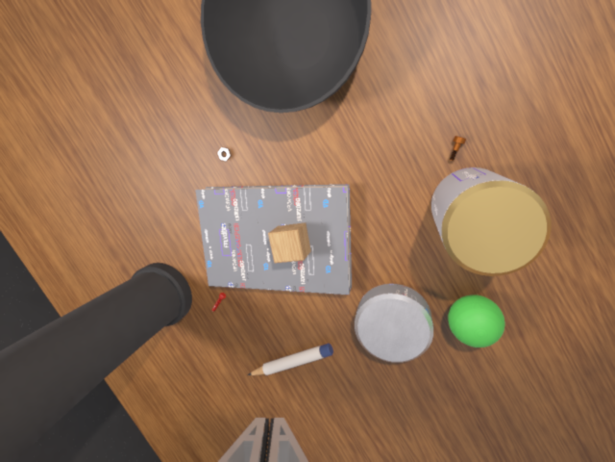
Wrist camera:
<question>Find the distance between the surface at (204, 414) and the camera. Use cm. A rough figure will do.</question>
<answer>about 54 cm</answer>
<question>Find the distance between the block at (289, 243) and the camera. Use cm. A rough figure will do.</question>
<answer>about 36 cm</answer>
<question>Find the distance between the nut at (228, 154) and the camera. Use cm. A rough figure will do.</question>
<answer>about 40 cm</answer>
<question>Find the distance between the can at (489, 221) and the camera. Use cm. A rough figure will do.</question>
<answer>about 25 cm</answer>
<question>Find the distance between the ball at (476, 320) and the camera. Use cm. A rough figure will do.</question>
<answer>about 34 cm</answer>
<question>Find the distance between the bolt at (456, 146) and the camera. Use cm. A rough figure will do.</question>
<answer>about 34 cm</answer>
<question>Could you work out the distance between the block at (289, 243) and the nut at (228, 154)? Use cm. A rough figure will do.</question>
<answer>about 13 cm</answer>
